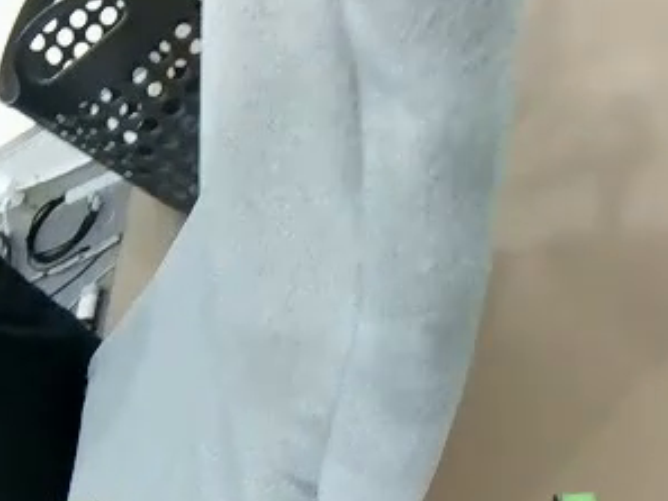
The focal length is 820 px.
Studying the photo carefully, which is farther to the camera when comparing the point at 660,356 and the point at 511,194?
the point at 511,194

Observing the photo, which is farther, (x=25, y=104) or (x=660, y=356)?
(x=25, y=104)

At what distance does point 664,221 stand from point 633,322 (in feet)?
0.221

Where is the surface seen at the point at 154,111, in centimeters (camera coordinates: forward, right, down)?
(55.8, -12.5, -9.9)

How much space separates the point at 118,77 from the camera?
0.523 m

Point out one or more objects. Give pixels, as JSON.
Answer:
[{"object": "hanging grey cloth", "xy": [345, 212]}]

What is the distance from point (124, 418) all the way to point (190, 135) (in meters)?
0.216

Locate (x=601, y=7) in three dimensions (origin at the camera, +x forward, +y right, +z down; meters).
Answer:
(0.576, 0.206, -0.180)

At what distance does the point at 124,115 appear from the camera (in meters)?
0.553

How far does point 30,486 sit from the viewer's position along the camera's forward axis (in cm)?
62.5

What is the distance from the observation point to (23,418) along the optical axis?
2.063 feet

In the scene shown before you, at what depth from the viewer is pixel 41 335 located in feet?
2.221

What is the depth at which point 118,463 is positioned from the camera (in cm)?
56.2

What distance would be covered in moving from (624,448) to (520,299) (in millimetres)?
117

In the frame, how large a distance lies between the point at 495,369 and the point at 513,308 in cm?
4.0

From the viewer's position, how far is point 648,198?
47.4 cm

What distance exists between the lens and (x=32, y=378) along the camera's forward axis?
647mm
